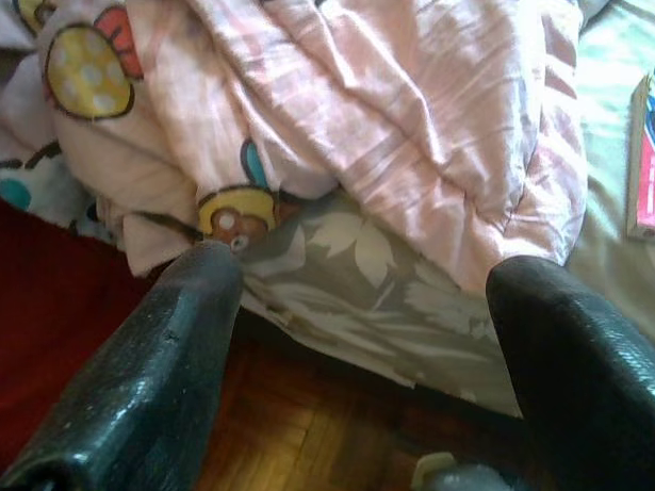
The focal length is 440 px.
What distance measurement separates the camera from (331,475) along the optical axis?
0.60 meters

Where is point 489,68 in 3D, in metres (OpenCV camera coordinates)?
(0.110, -0.121, 0.292)

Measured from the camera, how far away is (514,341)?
8.8 centimetres

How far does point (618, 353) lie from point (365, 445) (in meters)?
0.62

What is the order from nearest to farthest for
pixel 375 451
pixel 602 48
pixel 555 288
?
pixel 555 288 < pixel 602 48 < pixel 375 451

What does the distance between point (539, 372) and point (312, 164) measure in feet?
0.77

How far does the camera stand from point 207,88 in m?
0.29

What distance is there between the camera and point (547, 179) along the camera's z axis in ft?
0.95

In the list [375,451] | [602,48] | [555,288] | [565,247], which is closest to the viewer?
[555,288]

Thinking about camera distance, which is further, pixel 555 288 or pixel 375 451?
pixel 375 451

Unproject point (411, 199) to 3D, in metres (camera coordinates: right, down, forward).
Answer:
(0.057, -0.031, 0.294)

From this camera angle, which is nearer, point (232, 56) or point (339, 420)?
point (232, 56)

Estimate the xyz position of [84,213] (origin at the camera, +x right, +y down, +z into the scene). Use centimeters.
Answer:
(-22.1, -2.9, 39.3)

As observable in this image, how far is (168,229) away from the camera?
1.102 feet

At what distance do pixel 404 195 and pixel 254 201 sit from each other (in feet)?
0.34

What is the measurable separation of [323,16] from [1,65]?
0.866ft

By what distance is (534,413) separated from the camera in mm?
80

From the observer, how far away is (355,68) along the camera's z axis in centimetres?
30.7

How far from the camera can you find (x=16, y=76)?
1.132ft

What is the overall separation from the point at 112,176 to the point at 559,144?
32.7cm

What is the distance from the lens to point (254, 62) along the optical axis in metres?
0.30

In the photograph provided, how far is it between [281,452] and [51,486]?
64.2cm

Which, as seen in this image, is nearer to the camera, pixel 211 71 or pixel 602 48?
pixel 211 71
